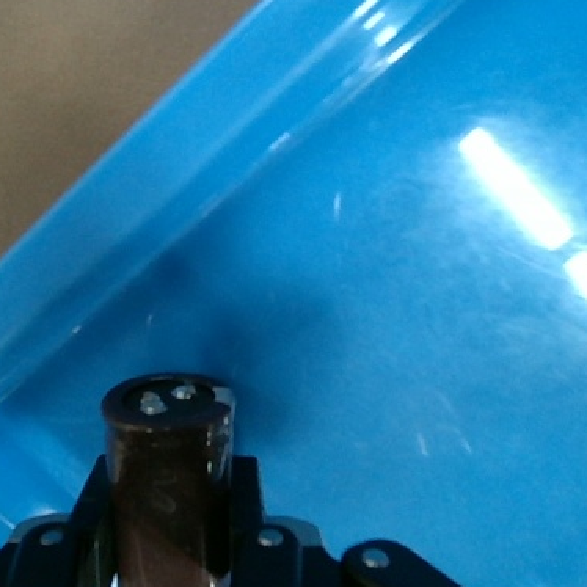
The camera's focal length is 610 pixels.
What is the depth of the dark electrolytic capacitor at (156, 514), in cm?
13.3
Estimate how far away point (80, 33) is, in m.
0.131
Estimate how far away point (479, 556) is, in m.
0.170
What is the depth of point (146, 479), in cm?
12.7
